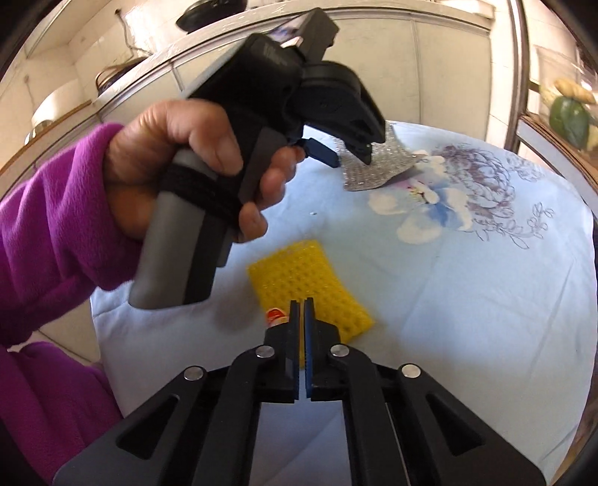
So how far away from us is the small red-and-orange scrap at (275, 316) in this picture? In centimeters, please. Return JSON. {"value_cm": 13.2}
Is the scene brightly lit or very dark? Brightly lit.
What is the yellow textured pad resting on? It is resting on a light blue cloth with a floral design.
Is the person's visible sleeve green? No, the sleeve is purple.
